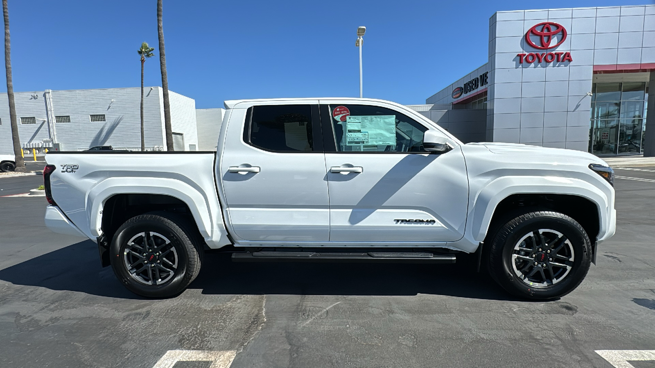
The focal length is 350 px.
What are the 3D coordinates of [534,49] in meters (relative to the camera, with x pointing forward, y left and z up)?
(19.47, -11.67, 7.61)

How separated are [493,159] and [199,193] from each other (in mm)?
2773

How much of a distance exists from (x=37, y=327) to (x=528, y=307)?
14.3 ft

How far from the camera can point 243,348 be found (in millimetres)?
2611

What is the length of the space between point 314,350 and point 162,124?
40511mm

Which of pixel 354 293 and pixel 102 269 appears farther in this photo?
pixel 102 269

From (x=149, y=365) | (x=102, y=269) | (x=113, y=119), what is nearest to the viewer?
(x=149, y=365)

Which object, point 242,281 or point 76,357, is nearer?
point 76,357

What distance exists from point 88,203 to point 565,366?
425cm

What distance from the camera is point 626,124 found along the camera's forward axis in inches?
953

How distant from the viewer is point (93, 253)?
5.03 metres

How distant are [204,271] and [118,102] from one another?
133ft

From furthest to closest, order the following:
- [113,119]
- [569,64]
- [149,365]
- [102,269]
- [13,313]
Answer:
1. [113,119]
2. [569,64]
3. [102,269]
4. [13,313]
5. [149,365]

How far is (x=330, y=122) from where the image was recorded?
11.2 feet

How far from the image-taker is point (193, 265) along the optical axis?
3412 mm

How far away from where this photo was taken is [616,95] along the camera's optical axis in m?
24.0

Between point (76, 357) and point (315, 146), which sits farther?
point (315, 146)

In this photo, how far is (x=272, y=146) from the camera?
3.38m

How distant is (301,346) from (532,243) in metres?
2.33

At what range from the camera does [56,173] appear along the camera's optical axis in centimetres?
344

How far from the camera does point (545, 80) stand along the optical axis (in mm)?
19766

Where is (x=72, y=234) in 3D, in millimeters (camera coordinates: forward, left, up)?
(3602, 2662, -527)

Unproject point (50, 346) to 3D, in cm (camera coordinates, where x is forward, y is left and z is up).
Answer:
(267, 214, -126)
